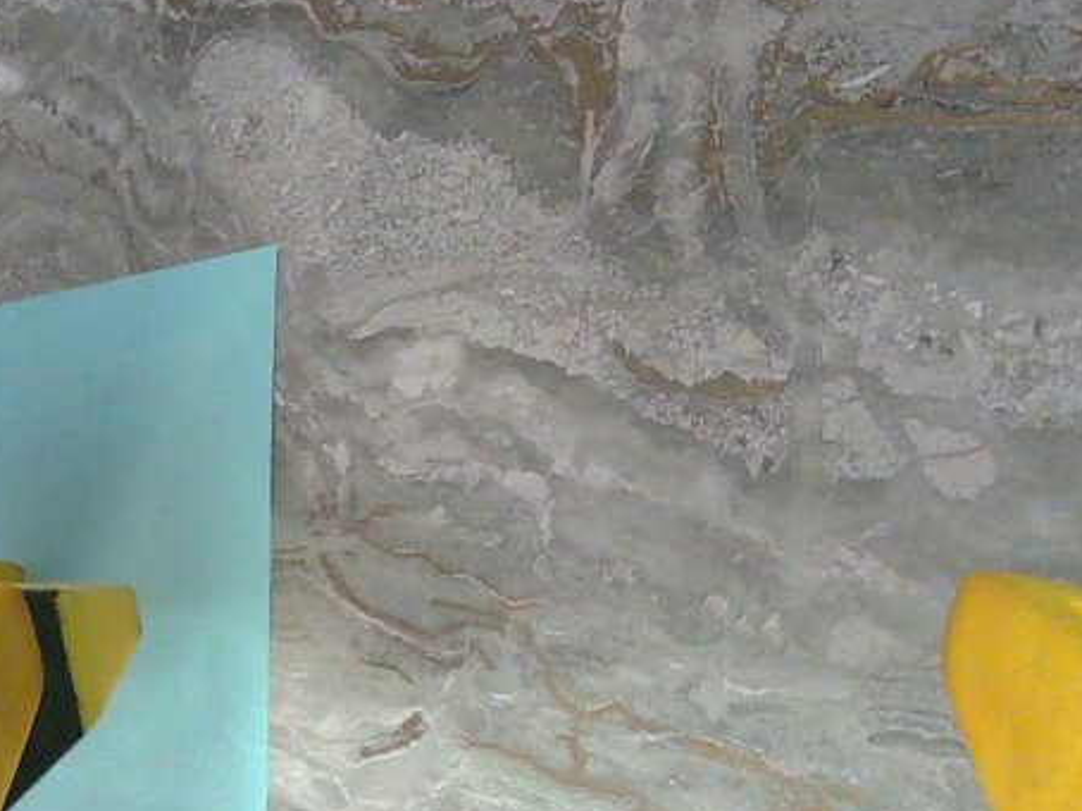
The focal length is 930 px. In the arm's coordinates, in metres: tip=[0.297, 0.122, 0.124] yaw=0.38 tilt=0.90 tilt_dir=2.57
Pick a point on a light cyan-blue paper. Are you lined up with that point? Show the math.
Light cyan-blue paper: at (110, 428)
Going straight down, the gripper lands at: (828, 562)
Error right in the image ≈ -0.237 m
Error up in the image ≈ 0.041 m
Image right, in the arm's axes = (cos(yaw), sin(yaw)) = (cos(0.38), sin(0.38)) = (0.929, 0.371)
Image up, in the arm's axes = (-sin(yaw), cos(yaw)) = (-0.371, 0.929)
Move = error right × image right + error up × image up = -0.237 × (0.929, 0.371) + 0.041 × (-0.371, 0.929) = (-0.235, -0.050) m
New position = tip + move = (0.297, 0.122) + (-0.235, -0.050) = (0.062, 0.072) m
Length of the move = √((-0.235)² + (-0.050)²) = 0.240 m
Lined up (within 0.02 m)? 0.240 ≥ 0.02, so no
